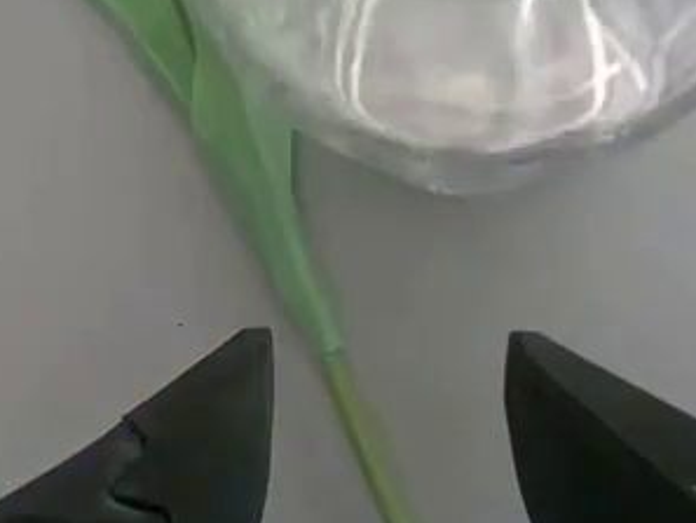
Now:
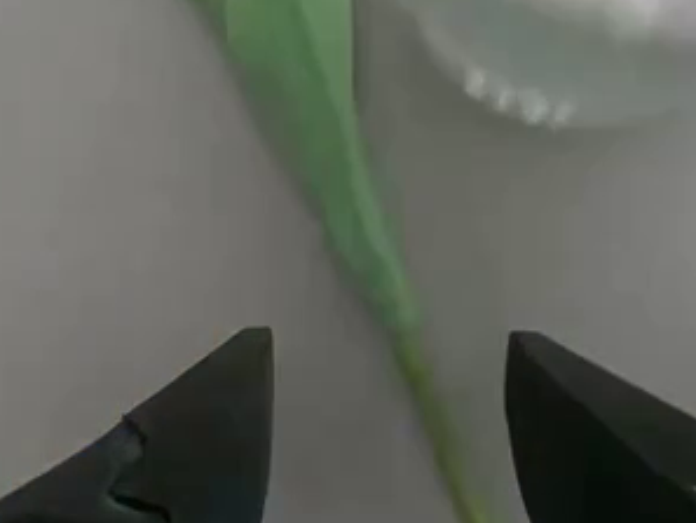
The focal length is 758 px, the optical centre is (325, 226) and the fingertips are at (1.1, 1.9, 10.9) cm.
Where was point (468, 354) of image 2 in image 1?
[388, 379]
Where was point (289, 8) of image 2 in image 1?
[238, 115]
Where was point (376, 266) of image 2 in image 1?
[305, 302]
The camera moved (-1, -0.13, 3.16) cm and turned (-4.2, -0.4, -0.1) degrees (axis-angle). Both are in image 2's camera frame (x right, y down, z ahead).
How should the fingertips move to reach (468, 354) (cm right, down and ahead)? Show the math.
In image 1: (388, 379)
Lens distortion: small
Without the rotation = (388, 379) rotated by (4.2, 0.4, 0.1) degrees = (392, 322)
Parallax in x = 392 − 468 = -76 px
Pixels from centre = 392 − 325 = 67 px
Depth = (focal length × move right − pixels from centre × move ahead) / parallax = (758 × (-1) − 67 × 3.16) / (-76) = (-758 − 211.72) / (-76) = -969.72 / (-76) = 12.8 cm
Right of the camera = (x − centre x) × depth / focal length = (468 − 325) × 12.8 / 758 = 2.4 cm
Down from the camera = (y − centre y) × depth / focal length = (354 − 226) × 12.8 / 758 = 2.2 cm
From the fingertips = (right, down, depth) − fingertips = (2.4, 2.2, 12.8) − (1.1, 1.9, 10.9) = (1.3, 0.3, 1.9) cm
Between the fingers? no
